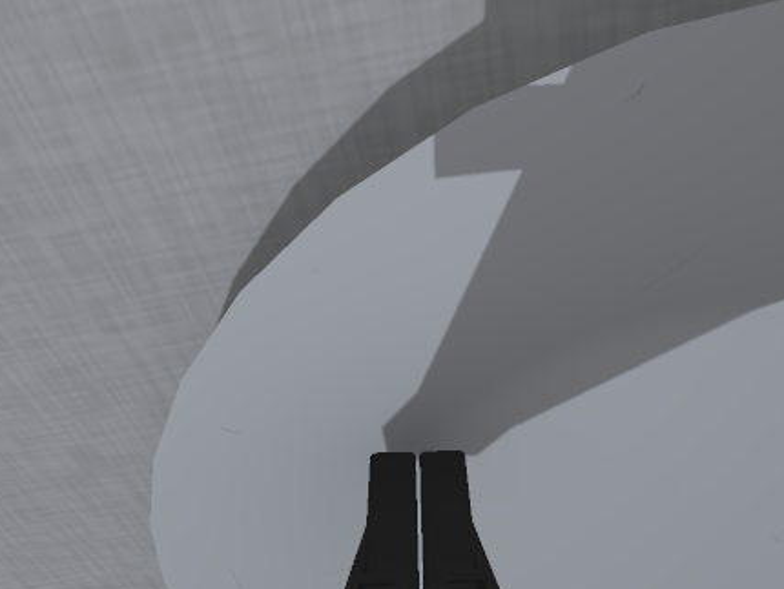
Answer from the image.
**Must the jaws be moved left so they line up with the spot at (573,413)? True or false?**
False.

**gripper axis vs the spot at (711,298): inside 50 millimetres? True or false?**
False.

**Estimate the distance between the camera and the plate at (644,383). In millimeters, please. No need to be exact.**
126 millimetres.

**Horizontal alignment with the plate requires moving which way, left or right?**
Right.

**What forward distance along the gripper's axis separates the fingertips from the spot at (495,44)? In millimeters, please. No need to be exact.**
16 millimetres.

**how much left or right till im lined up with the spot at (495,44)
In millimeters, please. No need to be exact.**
Right: 12 millimetres.

